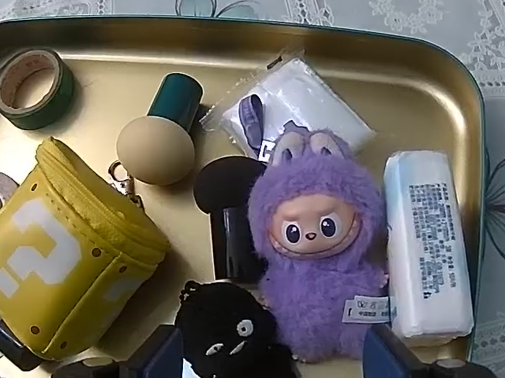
Which side edge of the image is the padded yellow pouch not nearer to than the fuzzy purple doll, left or right?
A) right
B) left

A

Wedging a spacer between the white wrapped tissue pack and the black plush toy, should it be placed just left or right of the black plush toy in the image?
A) right
B) left

A

In a top-to-bottom list of what's in the photo, would the padded yellow pouch be placed after the black plush toy?
A) no
B) yes

A

If the hand sits mid-frame, which side of it, left or right, has more room to spare because of the white wrapped tissue pack?
A) left
B) right

A

If the padded yellow pouch swapped spots with whatever lies at the centre of the frame, would the centre item head left or right?
A) left
B) right

A

